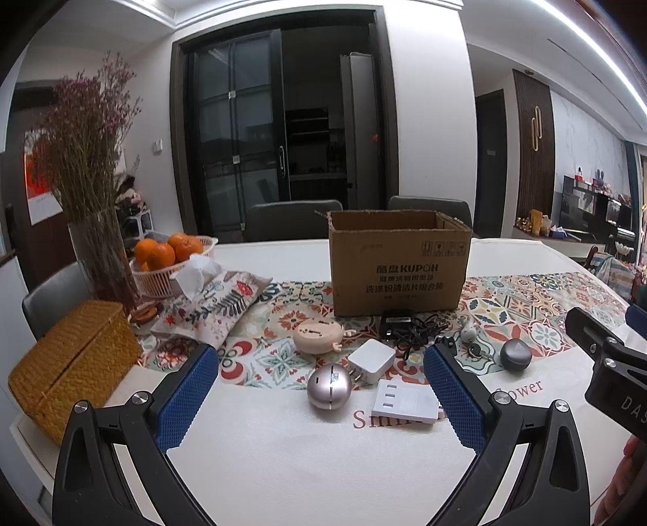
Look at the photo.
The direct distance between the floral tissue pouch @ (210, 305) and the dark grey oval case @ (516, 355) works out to 46 centimeters.
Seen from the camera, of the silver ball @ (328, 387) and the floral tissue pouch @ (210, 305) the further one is the floral tissue pouch.
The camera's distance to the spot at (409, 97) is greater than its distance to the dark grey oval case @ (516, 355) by 95 centimeters.
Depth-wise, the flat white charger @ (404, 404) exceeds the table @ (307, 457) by 3 centimeters.
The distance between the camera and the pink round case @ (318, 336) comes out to 32 centimeters.
